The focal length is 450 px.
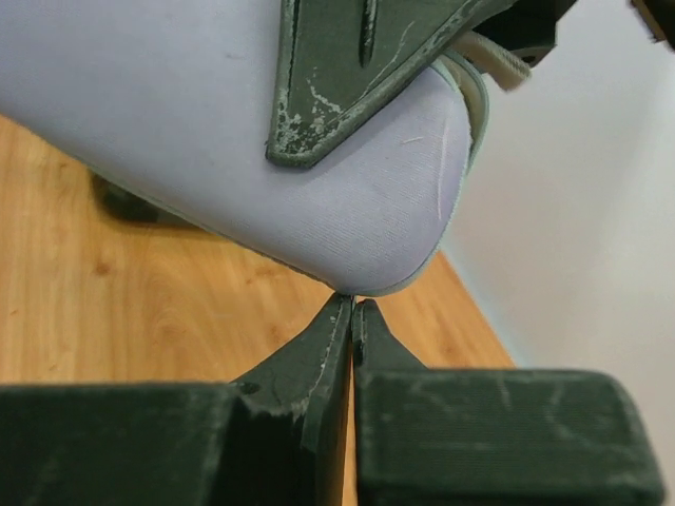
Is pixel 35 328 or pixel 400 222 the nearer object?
pixel 400 222

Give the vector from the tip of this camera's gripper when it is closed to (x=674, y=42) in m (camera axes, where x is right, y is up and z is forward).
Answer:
(0.123, 0.098, 0.012)

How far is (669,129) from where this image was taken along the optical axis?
1.988 feet

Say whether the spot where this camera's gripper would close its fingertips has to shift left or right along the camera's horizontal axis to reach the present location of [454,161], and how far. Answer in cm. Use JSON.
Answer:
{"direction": "right", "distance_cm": 2.9}

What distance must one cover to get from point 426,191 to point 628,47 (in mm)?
748

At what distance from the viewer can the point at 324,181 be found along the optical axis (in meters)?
0.127

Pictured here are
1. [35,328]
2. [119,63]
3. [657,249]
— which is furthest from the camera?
[657,249]

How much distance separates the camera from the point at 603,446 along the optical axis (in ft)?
0.099

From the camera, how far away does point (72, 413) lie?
0.114 ft

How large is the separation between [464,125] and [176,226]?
15.76 inches

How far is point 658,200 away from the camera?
1.979 feet

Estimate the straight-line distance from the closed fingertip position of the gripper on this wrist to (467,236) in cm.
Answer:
72.8

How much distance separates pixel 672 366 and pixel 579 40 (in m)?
0.537

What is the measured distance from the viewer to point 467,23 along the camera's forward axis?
4.85 inches

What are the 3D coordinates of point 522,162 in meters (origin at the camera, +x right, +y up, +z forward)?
(0.328, 0.159, 0.774)

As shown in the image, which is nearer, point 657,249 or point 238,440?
point 238,440

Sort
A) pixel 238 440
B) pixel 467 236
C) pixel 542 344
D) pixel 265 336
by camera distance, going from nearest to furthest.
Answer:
1. pixel 238 440
2. pixel 265 336
3. pixel 542 344
4. pixel 467 236

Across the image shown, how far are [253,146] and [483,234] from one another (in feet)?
2.433

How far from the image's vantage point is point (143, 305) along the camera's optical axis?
39.5 centimetres

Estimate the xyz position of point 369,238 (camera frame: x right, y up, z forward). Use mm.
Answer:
(9, 4, 128)

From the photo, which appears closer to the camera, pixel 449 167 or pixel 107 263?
pixel 449 167

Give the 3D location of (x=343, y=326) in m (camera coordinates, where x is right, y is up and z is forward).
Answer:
(0.002, -0.018, 0.114)

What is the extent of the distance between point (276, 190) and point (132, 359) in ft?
0.930

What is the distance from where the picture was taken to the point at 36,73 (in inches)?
5.03

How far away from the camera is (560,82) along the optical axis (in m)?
0.742

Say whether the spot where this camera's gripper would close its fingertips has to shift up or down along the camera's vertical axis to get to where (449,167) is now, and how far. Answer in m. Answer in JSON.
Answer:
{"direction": "up", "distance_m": 0.042}
